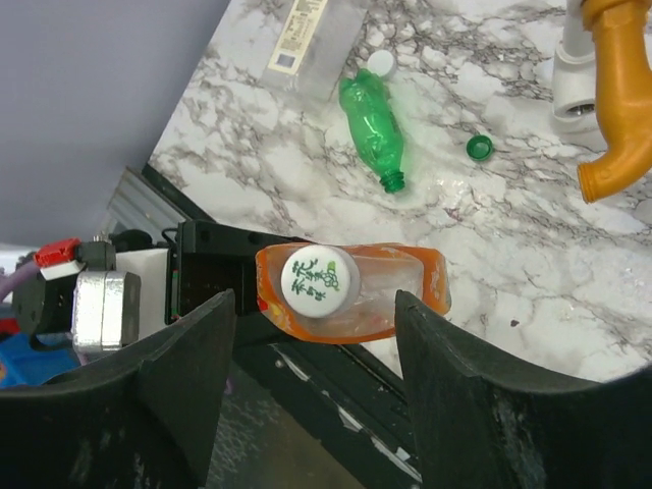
(1) If the camera focused exactly on the orange tap @ (614, 20), would the slim green bottle @ (374, 129) be blurred because it lies behind the focus or in front of the focus?
Solution: behind the focus
(2) First claim: the slim green bottle @ (374, 129) is not nearer the camera than the orange tap @ (614, 20). Second claim: the orange tap @ (614, 20) is not nearer the camera than the slim green bottle @ (374, 129). Which is accurate, the second claim or the first claim?
Solution: the first claim
(3) Suppose a caption reads 'the slim green bottle @ (374, 129) appears on the right side of the orange tap @ (614, 20)'. Is the caption correct?
Solution: no
(4) Turn the picture a full 360 degrees. Is the slim green bottle @ (374, 129) now to the right or left of the orange tap @ (614, 20)?
Solution: left
